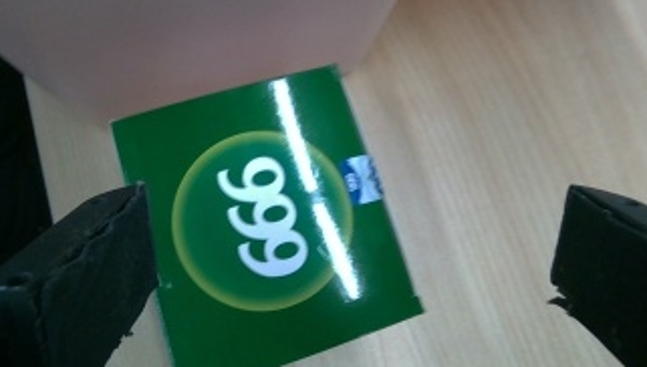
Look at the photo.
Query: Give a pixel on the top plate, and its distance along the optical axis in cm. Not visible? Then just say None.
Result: None
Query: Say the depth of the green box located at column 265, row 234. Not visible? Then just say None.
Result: 13.6 centimetres.
